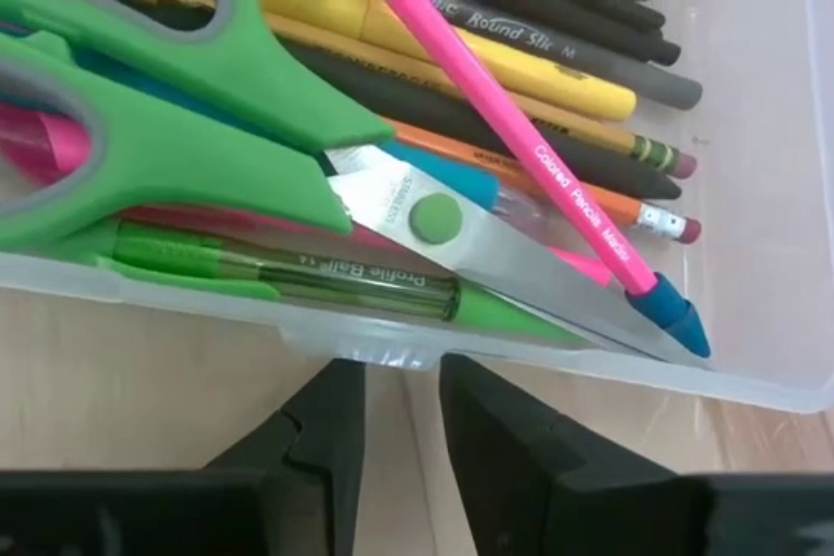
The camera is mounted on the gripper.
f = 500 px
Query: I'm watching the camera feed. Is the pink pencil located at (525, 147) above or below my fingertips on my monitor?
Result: above
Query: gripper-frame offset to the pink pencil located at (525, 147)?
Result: right by 2.3 centimetres / up by 4.6 centimetres / forward by 0.8 centimetres
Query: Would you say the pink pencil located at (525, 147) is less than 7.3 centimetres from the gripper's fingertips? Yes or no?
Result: yes
